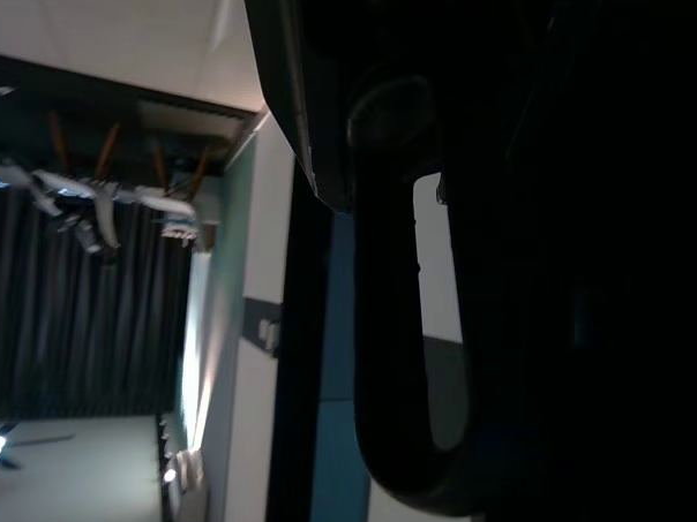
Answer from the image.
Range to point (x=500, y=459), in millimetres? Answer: roughly 60mm
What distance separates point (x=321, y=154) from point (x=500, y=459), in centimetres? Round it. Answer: roughly 5cm
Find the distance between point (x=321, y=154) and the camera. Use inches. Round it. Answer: roughly 3in
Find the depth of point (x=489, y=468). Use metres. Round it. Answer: roughly 0.06m
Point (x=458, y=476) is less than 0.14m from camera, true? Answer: yes
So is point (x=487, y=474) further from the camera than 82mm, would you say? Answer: no
